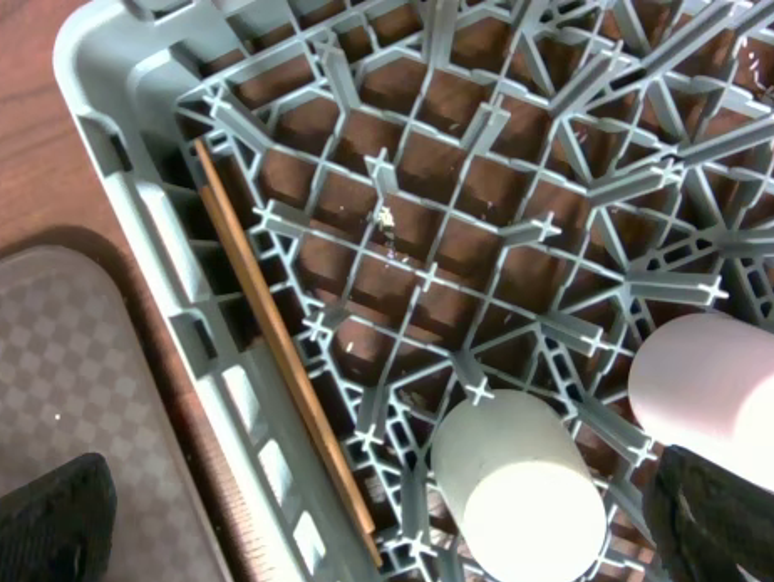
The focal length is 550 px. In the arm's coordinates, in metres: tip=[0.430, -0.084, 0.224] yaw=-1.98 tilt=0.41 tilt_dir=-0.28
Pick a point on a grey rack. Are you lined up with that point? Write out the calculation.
Grey rack: at (763, 249)
Going straight down, the gripper lands at: (395, 352)
Gap right in the picture ~ 0.185 m
Gap up in the picture ~ 0.058 m
Picture right, in the arm's axes = (cos(yaw), sin(yaw)) = (cos(-1.98), sin(-1.98)) = (-0.398, -0.917)
Picture up, in the arm's axes = (-sin(yaw), cos(yaw)) = (0.917, -0.398)
Move = gap right * picture right + gap up * picture up = 0.185 * (-0.398, -0.917) + 0.058 * (0.917, -0.398) = (-0.020, -0.193) m
Goal = tip + move = (0.430, -0.084) + (-0.020, -0.193) = (0.410, -0.277) m
Distance to move = sqrt((-0.020)**2 + (-0.193)**2) = 0.194 m
Lined up (within 0.02 m)? 0.194 >= 0.02, so no
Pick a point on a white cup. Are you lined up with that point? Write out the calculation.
White cup: at (508, 467)
Going straight down, the gripper lands at: (395, 352)
Gap right in the picture ~ 0.048 m
Gap up in the picture ~ -0.036 m
Picture right, in the arm's axes = (cos(yaw), sin(yaw)) = (cos(-1.98), sin(-1.98)) = (-0.398, -0.917)
Picture up, in the arm's axes = (-sin(yaw), cos(yaw)) = (0.917, -0.398)
Move = gap right * picture right + gap up * picture up = 0.048 * (-0.398, -0.917) + (-0.036) * (0.917, -0.398) = (-0.052, -0.030) m
Goal = tip + move = (0.430, -0.084) + (-0.052, -0.030) = (0.378, -0.114) m
Distance to move = sqrt((-0.052)**2 + (-0.030)**2) = 0.060 m
Lined up (within 0.02 m)? 0.060 >= 0.02, so no
